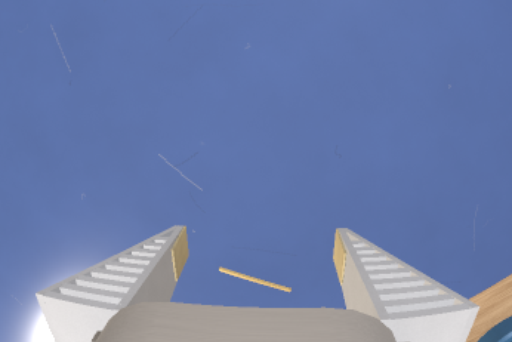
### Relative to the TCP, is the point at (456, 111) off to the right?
Yes

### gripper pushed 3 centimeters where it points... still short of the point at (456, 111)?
Yes

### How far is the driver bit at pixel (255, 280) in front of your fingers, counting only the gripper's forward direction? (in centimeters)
4.0 centimeters

